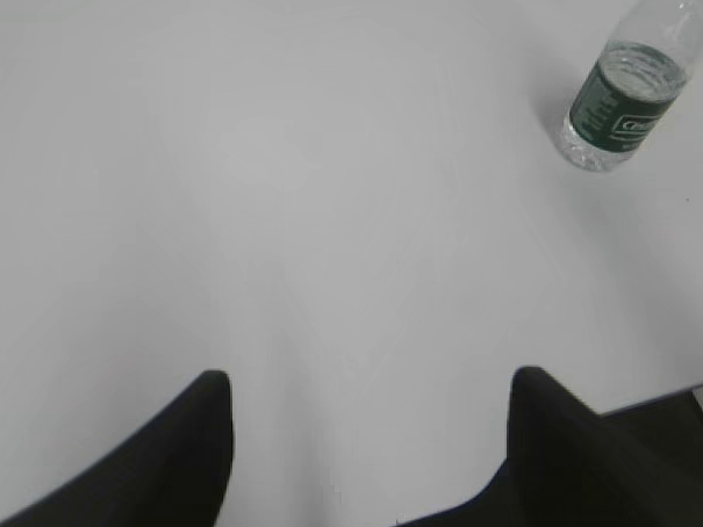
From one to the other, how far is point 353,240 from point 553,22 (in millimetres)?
328

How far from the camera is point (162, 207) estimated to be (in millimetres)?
432

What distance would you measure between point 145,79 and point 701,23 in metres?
0.43

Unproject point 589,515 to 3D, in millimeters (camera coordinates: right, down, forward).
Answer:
(34, 37, 84)

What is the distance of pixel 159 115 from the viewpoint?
1.569ft

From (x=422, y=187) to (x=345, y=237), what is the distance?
0.256 ft

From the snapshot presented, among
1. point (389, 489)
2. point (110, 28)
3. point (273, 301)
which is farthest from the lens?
point (110, 28)

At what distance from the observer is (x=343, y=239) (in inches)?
16.68

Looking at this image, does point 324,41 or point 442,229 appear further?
point 324,41

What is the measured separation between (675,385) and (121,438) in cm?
34.9

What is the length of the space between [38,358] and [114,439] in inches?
3.01

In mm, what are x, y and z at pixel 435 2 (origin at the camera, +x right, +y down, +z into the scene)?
(84, -263, 569)

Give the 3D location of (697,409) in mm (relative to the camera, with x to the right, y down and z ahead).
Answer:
(216, 91, 360)

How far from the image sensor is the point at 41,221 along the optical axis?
16.61 inches

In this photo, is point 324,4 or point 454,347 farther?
point 324,4

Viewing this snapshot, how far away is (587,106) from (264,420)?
0.33 metres

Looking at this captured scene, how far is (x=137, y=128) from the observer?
0.47 metres

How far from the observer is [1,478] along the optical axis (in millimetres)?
333

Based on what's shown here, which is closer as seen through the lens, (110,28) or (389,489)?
(389,489)

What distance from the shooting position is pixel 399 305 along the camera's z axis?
39.8 cm

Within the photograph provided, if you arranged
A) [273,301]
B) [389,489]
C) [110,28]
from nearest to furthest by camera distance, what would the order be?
[389,489], [273,301], [110,28]

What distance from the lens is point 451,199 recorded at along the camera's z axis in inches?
17.56

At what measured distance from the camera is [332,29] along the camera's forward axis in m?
0.54
